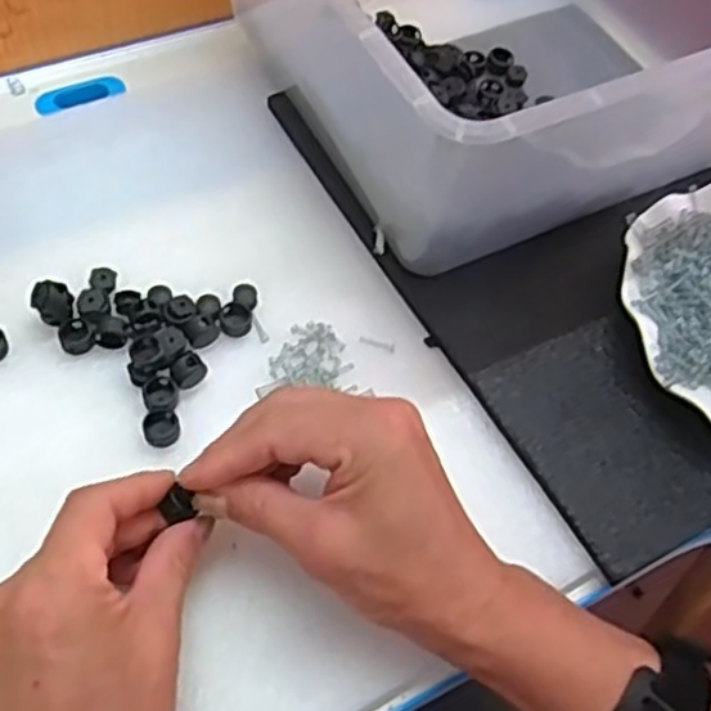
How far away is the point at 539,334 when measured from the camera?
46.2cm

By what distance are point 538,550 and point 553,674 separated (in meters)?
0.082

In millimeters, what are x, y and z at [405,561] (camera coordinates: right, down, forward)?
(19, 76, 333)

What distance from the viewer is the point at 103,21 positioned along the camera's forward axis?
1.831 ft

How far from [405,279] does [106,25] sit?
27.7 cm

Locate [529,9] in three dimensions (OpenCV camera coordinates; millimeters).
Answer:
(123, -246, 603)

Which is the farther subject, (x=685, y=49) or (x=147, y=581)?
(x=685, y=49)

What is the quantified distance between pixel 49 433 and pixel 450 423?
0.641ft

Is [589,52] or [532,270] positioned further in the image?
[589,52]

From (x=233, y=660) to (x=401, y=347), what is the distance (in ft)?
0.570

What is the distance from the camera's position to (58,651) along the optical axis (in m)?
0.295

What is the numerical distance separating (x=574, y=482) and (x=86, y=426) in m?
0.233

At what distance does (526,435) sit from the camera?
1.413ft

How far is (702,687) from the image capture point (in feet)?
1.118

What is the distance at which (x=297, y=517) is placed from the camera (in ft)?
1.120

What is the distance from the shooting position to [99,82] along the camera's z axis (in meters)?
0.555

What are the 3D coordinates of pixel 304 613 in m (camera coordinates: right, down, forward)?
(-0.022, 0.110, 0.385)

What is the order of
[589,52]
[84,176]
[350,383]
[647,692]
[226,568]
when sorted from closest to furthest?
[647,692]
[226,568]
[350,383]
[84,176]
[589,52]

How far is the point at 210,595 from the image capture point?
0.384 m

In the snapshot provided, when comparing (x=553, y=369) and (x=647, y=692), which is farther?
(x=553, y=369)

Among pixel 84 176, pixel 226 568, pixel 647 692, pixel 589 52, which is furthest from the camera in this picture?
pixel 589 52

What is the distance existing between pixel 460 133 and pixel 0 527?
0.265m

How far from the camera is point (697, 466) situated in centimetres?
43.2
